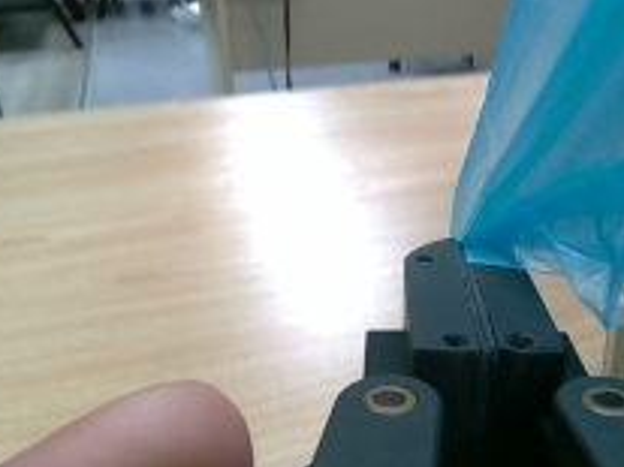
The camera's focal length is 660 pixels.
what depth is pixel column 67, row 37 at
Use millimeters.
3352 mm.
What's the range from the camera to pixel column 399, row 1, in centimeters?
168.8 cm.
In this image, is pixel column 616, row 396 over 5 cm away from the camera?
Yes.
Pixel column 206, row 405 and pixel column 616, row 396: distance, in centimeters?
4.5 cm.
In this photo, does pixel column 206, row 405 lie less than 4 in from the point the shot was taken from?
Yes.
